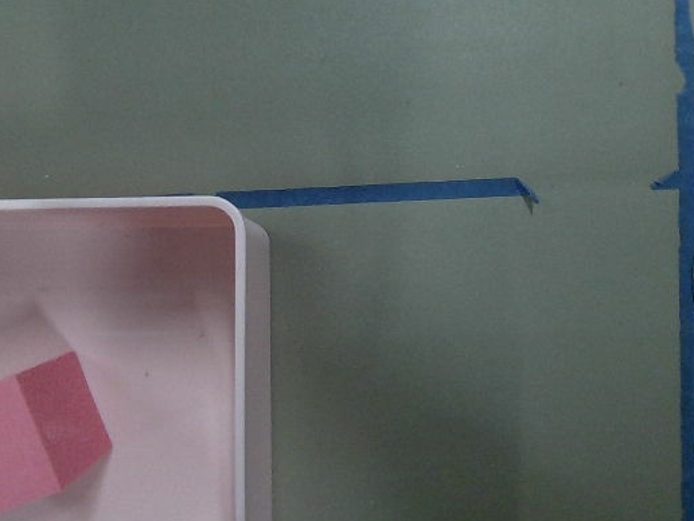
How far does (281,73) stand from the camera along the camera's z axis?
0.35 metres

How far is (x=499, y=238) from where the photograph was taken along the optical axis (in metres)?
0.34

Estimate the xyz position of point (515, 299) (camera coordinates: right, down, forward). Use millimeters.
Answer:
(93, 21, 344)

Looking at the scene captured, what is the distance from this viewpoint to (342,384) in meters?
0.35

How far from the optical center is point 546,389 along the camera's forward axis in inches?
13.61

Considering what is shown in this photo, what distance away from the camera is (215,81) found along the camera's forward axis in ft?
1.15

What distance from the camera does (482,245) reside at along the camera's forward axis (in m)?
0.34

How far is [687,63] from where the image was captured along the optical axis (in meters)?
0.33

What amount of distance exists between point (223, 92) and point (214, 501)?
0.770ft

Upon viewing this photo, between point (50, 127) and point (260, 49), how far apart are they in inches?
5.12

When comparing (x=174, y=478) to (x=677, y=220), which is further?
(x=174, y=478)

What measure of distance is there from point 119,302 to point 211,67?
0.14 metres

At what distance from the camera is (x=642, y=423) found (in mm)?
343

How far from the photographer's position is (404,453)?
1.157 feet

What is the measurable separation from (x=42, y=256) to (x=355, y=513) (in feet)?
0.77

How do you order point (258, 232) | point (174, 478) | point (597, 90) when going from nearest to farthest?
point (258, 232)
point (597, 90)
point (174, 478)

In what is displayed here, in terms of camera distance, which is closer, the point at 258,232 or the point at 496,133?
the point at 258,232

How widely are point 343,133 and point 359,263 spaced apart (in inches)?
2.86

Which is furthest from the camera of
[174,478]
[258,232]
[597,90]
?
[174,478]

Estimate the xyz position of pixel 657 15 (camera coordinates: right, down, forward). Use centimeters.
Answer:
(16.5, -13.0, 33.2)

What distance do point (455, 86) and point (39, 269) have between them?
25.9cm

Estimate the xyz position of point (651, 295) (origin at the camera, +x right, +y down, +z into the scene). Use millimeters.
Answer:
(165, 19, 339)

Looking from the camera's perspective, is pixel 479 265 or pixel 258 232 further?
pixel 479 265
